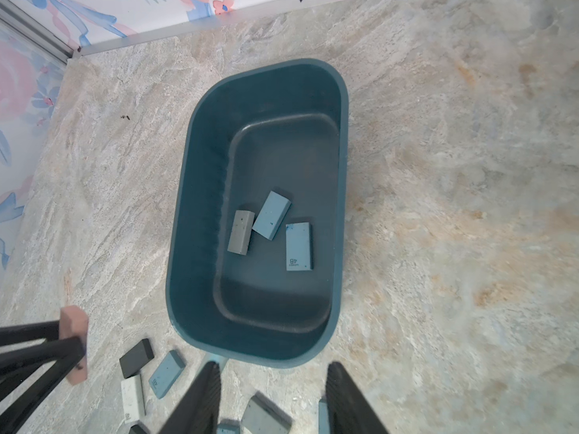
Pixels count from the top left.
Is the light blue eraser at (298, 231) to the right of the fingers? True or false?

True

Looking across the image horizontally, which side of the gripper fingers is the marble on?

Right

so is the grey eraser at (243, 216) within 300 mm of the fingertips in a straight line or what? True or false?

True

